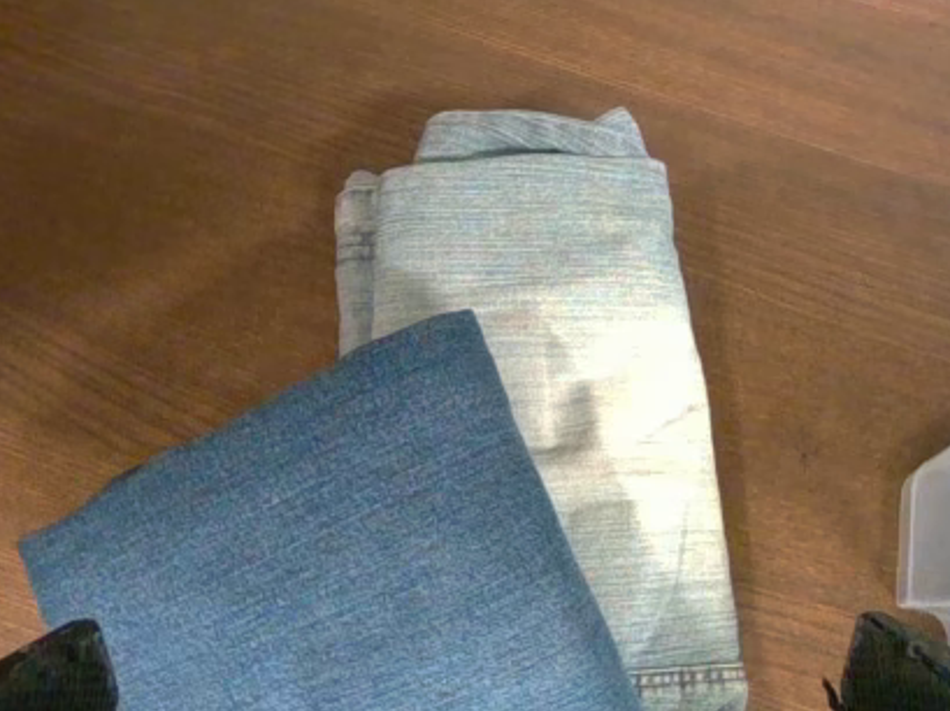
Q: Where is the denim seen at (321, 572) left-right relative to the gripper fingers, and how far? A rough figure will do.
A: 5 cm to the left
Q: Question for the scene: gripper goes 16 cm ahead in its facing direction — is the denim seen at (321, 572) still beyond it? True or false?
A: False
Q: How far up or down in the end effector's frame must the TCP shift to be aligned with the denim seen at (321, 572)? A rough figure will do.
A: 8 cm down
